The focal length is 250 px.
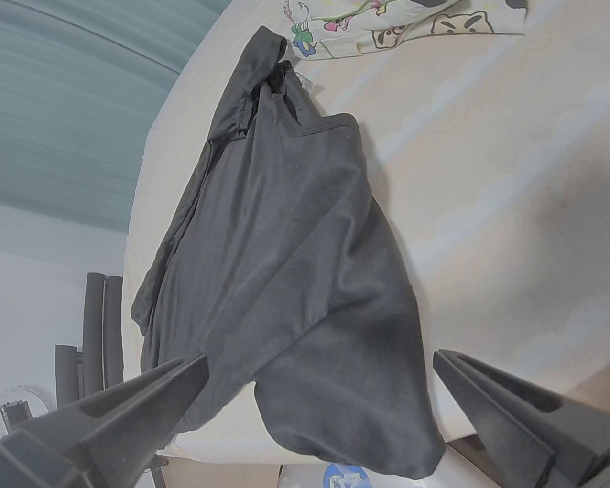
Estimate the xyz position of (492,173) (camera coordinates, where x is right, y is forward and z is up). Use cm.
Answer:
(10.2, 11.1, 3.8)

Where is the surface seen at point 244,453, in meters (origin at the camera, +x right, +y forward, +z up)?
(-0.065, 0.213, -0.222)

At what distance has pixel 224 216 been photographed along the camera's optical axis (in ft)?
0.938

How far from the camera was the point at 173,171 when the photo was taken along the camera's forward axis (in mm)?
528

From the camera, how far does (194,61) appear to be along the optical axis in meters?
0.814

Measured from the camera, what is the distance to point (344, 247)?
13.6 cm

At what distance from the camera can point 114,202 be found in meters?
1.854

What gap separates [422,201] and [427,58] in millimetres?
119

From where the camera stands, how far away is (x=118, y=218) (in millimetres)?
2013

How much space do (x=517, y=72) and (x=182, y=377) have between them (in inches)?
9.08

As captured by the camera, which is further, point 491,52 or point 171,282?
point 171,282

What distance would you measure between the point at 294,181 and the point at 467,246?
136 millimetres

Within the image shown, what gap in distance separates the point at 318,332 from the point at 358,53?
241 mm

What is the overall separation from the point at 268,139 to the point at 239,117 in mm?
76

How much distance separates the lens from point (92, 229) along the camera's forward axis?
194.0 centimetres

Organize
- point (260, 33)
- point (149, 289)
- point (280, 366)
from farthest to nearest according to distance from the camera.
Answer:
point (149, 289), point (260, 33), point (280, 366)

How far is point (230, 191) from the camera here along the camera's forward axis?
0.945 ft

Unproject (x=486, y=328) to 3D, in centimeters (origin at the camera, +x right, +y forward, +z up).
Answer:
(9.0, 10.2, -4.3)

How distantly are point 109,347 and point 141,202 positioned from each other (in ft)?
5.029

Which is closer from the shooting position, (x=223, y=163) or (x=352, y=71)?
(x=352, y=71)

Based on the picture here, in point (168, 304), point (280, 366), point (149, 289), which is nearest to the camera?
point (280, 366)

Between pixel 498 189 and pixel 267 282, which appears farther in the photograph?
pixel 267 282

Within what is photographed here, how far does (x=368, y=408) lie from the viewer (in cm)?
12.5
